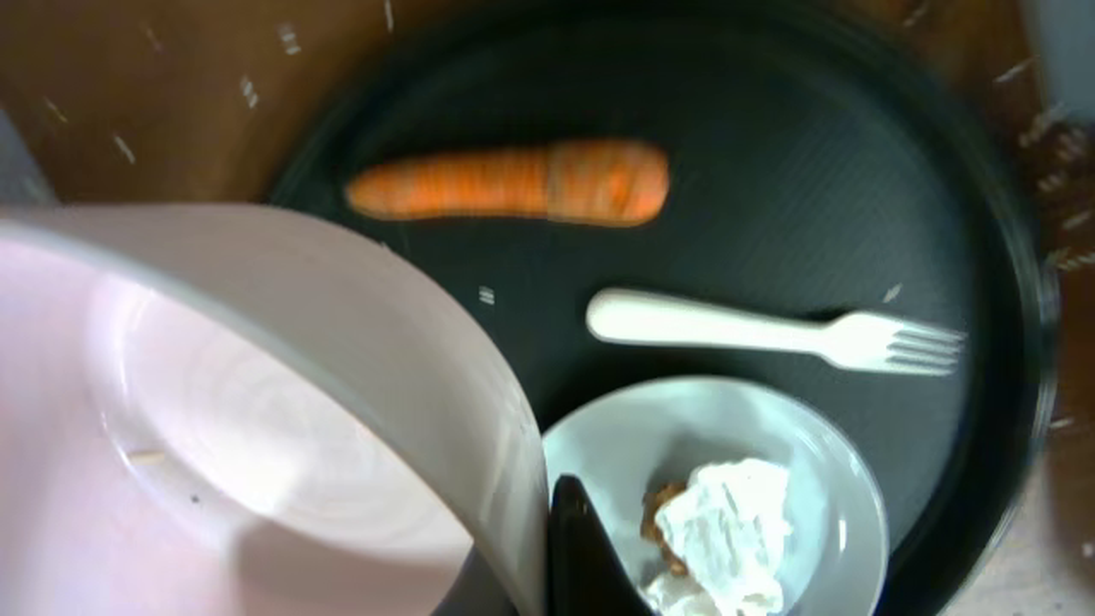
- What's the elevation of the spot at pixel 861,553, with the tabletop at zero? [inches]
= 0.7
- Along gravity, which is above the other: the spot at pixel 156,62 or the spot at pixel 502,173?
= spot at pixel 502,173
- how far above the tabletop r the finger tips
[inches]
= 6.5
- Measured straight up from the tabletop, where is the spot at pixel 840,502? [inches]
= 0.6
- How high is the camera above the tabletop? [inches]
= 9.8
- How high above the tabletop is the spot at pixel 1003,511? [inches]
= 0.8
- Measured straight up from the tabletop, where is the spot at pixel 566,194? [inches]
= 1.3
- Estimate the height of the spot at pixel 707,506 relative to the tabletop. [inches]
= 0.9
